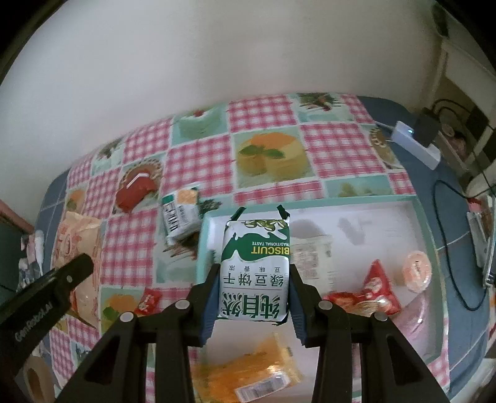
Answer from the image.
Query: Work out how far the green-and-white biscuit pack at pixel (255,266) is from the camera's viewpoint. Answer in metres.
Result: Roughly 0.105 m.
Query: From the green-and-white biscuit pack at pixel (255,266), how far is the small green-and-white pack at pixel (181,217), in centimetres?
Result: Around 15.9 cm.
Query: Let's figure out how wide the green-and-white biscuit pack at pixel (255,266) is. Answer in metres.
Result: Something like 0.039 m.
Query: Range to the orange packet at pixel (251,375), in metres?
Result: 0.127 m or so.
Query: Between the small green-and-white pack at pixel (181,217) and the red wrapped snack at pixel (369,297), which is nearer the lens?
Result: The red wrapped snack is nearer the lens.
